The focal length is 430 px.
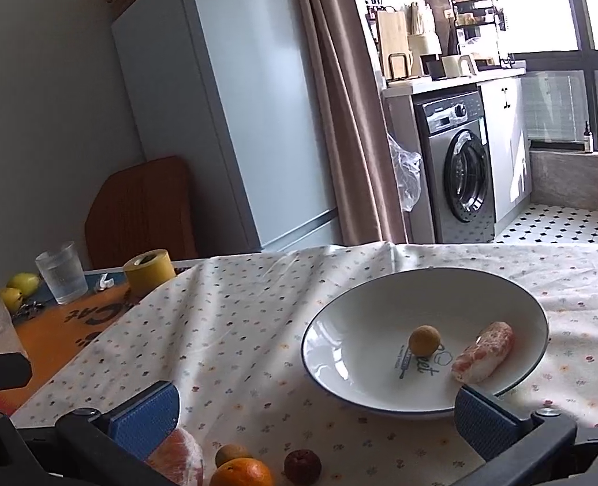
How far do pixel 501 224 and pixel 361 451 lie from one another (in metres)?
2.258

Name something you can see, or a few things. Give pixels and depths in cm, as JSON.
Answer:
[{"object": "flowered tablecloth", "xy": [280, 306], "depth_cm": 51.2}, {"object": "dark red fruit", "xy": [303, 466], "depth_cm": 25.7}, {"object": "small round brown fruit", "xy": [422, 340], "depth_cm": 34.5}]

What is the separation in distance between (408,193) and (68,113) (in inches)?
49.66

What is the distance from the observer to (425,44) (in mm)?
1957

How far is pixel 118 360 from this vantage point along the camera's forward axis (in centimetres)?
47.4

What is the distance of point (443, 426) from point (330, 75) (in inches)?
46.18

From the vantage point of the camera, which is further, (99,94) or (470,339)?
(99,94)

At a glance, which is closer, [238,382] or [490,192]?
[238,382]

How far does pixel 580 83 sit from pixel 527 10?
57.6 centimetres

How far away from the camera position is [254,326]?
1.569ft

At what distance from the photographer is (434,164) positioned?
169.5cm

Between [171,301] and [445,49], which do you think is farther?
[445,49]

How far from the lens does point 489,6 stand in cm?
225.4

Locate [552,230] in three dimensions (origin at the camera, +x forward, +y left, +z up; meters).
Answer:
(2.146, -1.434, 0.098)

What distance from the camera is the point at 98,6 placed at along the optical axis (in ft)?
4.115

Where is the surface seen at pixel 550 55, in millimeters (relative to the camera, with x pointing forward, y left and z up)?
(2193, -1552, 1222)

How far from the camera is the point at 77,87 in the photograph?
126.6 centimetres

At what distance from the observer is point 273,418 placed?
330 mm
